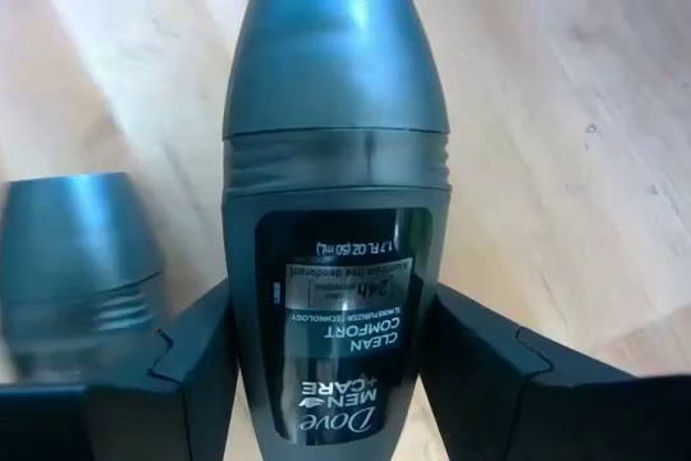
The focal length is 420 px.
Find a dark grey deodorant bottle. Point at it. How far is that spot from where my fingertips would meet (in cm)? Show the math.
Where the fingertips would meet: pixel (335, 302), depth ≈ 10.9 cm
Dark grey deodorant bottle: pixel (333, 192), depth ≈ 7.1 cm
Ahead = object depth - fingertip depth = 7.1 - 10.9 = -3.8 cm
Right of the fingertips ≈ -0.4 cm
Down from the fingertips ≈ -2.5 cm
Straight-line distance = √(ahead² + right² + down²) = √((-3.8)² + (-0.4)² + (-2.5)²) = 4.6 cm
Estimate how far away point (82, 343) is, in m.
0.101
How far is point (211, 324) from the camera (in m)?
0.078
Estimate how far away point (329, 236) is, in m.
0.072
